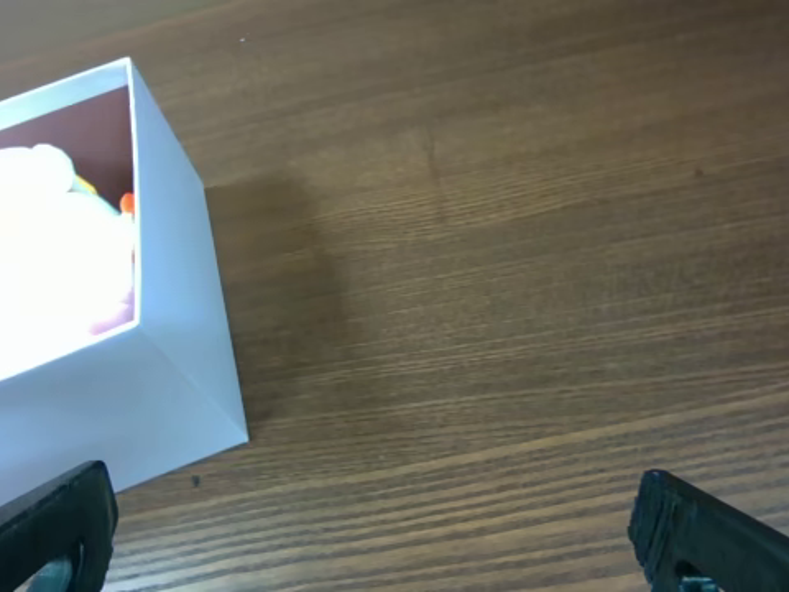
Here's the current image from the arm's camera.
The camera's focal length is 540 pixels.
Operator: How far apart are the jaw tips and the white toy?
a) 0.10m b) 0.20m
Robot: b
